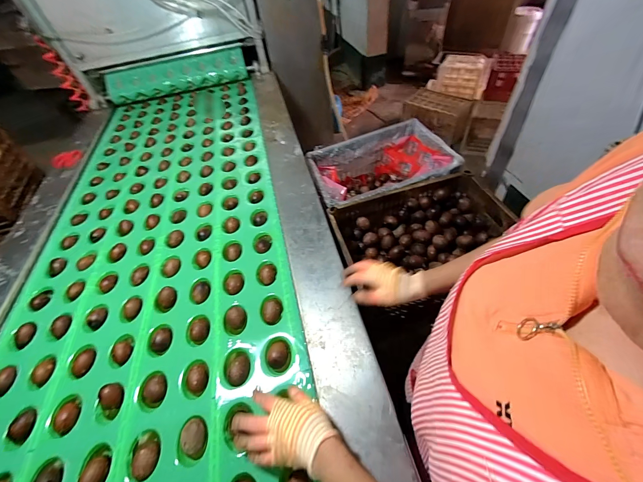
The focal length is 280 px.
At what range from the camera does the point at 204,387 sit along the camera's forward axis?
0.531 meters

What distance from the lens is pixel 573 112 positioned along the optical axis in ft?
3.426

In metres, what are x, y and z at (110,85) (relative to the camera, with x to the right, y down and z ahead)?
(-0.986, -0.727, 1.331)

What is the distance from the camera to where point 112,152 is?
1.130m

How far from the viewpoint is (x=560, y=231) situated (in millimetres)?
246

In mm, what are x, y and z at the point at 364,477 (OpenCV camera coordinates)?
(52, 284, 341)

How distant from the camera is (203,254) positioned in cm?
73.3

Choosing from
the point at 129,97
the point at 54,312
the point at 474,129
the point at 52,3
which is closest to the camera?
the point at 54,312

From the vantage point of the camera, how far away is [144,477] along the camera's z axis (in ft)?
1.466

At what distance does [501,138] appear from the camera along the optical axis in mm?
1444

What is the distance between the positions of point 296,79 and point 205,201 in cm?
105.5

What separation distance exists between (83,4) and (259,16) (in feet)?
2.256

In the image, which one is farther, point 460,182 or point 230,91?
point 230,91

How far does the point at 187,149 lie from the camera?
108.8cm

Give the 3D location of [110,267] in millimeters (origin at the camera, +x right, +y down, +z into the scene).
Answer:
(-552, 69, 742)

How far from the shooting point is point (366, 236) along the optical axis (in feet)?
2.714

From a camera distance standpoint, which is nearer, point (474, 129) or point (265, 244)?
point (265, 244)

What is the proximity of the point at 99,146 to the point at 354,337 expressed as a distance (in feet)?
4.178

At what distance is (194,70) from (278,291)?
127.0 cm

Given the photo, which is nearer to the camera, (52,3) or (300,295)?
(300,295)

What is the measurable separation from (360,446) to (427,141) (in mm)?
917

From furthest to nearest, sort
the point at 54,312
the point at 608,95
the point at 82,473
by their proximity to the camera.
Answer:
1. the point at 608,95
2. the point at 54,312
3. the point at 82,473

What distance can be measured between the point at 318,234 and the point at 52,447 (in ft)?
2.052
